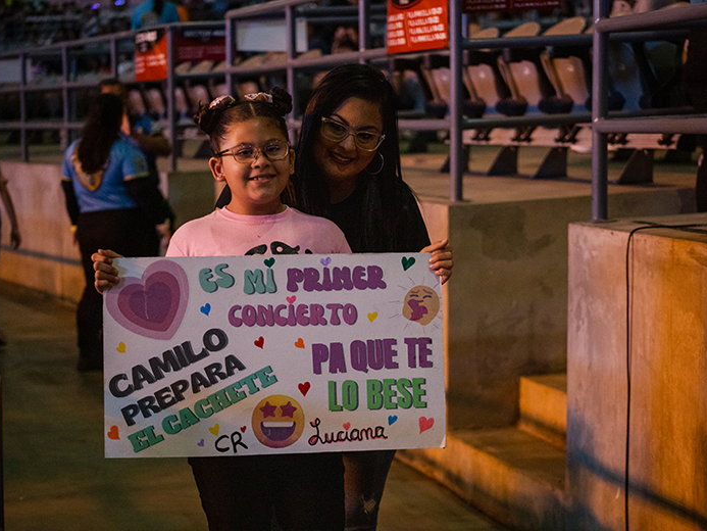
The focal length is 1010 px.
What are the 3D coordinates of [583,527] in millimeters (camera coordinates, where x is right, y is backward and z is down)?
(820, -3589, 935)

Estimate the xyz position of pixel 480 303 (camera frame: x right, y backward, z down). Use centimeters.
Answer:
(56, -447, 17)

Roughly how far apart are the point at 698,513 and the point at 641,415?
1.18 feet

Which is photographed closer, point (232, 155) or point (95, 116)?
point (232, 155)

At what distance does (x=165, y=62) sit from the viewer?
7.81 metres

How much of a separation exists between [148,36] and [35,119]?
8822mm

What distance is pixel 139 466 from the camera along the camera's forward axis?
4626 mm

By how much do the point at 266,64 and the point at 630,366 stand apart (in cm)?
370

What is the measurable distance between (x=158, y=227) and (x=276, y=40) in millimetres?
1717

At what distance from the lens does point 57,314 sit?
27.8 feet

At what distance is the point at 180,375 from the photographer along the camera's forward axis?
228cm

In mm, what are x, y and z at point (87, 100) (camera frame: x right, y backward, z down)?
(-3855, -14604, -2386)

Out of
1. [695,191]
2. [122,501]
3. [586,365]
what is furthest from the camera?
[695,191]

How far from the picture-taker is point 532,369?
4.65 m

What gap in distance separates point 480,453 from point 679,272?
1479mm

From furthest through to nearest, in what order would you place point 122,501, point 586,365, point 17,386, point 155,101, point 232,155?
point 155,101 > point 17,386 > point 122,501 > point 586,365 > point 232,155

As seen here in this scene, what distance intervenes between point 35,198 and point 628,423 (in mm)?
7527

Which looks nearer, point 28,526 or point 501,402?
point 28,526

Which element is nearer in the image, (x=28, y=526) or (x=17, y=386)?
(x=28, y=526)

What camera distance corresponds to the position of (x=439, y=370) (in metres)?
2.31

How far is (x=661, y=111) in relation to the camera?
556 centimetres

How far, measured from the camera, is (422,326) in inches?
90.6

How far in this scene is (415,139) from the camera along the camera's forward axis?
11.0m
